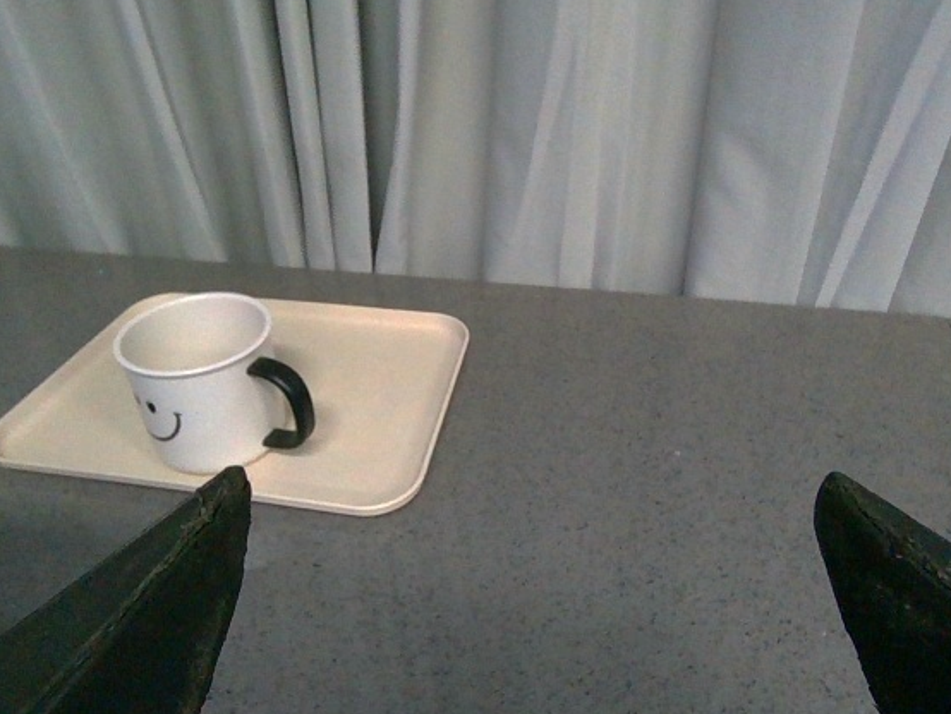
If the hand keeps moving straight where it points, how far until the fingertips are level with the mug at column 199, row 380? 255 mm
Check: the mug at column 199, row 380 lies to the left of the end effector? yes
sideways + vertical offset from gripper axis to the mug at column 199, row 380 left: 171 mm and down: 151 mm
